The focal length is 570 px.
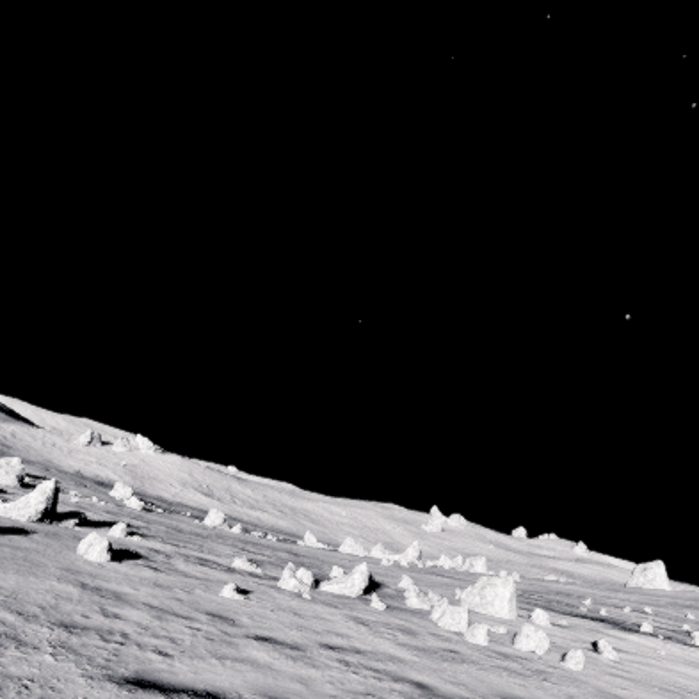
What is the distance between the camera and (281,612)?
11.3 metres

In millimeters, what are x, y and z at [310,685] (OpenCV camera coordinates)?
(-536, 4642, 7218)

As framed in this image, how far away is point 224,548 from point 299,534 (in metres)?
43.7

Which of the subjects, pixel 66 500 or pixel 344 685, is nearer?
pixel 344 685

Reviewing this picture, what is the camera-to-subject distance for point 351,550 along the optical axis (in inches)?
1469

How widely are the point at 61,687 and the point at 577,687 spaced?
873cm

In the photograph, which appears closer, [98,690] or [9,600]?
[98,690]

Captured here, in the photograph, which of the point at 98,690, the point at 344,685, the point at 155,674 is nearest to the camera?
the point at 98,690

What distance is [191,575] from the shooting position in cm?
1356

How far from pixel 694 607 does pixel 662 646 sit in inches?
470

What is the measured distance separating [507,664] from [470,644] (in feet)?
3.81

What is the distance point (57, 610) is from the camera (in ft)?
27.7

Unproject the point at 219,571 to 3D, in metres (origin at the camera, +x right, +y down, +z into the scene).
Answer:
(-3.45, 6.08, 14.80)

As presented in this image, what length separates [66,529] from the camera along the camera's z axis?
17596mm

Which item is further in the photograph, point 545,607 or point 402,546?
point 402,546

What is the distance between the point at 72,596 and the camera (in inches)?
372

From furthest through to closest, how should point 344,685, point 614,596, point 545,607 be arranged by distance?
point 614,596
point 545,607
point 344,685

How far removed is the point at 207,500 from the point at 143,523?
47019mm

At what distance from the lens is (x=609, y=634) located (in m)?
15.3

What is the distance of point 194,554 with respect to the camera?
57.2 ft

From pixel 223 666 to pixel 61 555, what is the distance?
24.1ft

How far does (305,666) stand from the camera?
803cm

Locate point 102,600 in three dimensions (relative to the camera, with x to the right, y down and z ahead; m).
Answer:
(-4.26, 4.43, 9.64)
